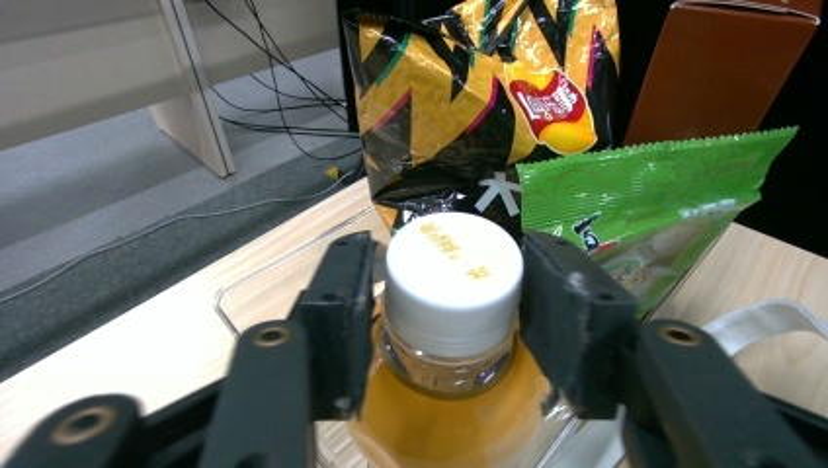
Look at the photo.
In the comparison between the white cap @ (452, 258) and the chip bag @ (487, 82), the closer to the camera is the white cap.
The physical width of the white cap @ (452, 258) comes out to 2.3 cm.
